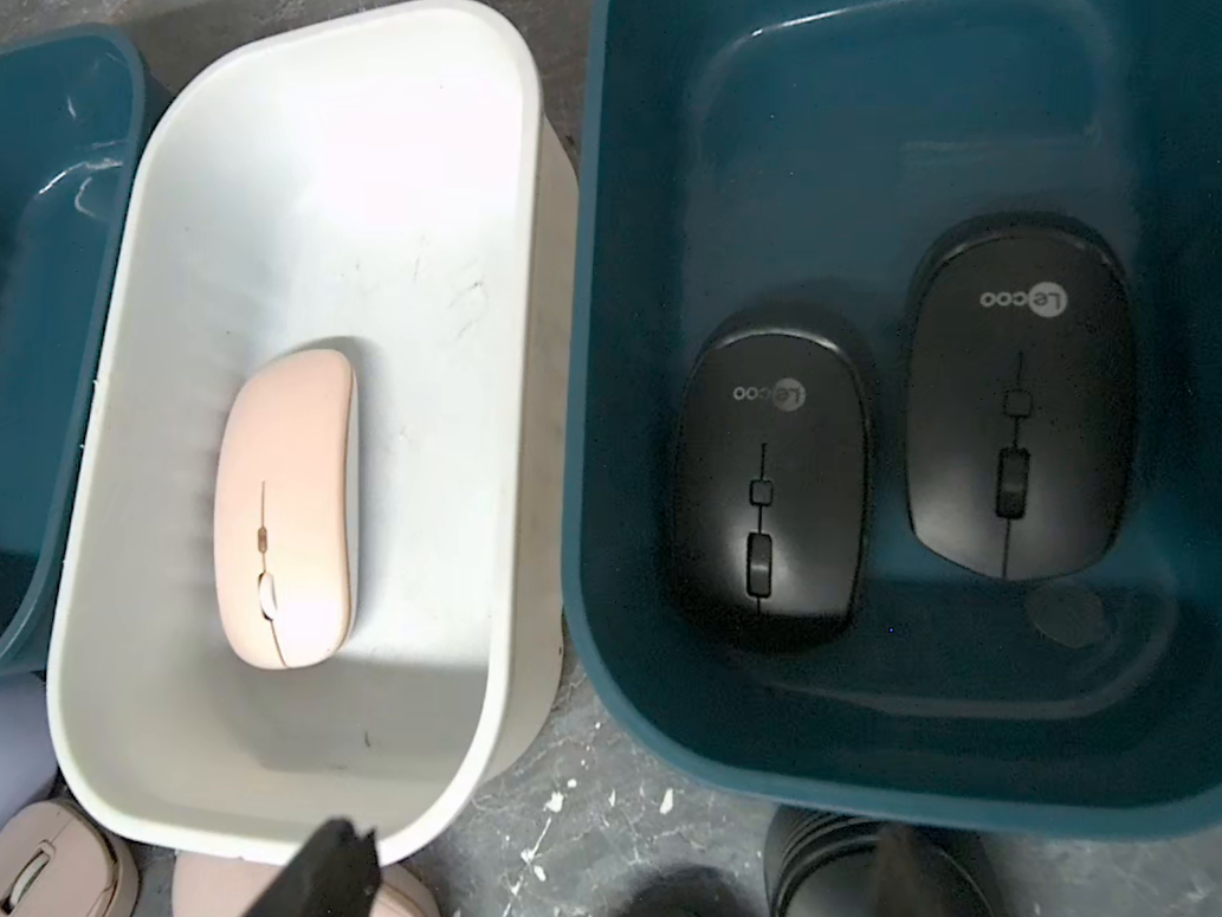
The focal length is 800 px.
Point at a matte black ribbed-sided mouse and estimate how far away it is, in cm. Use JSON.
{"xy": [767, 531], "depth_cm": 22.0}
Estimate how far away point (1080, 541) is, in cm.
20.0
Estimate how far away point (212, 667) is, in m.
0.291
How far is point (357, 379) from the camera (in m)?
0.301
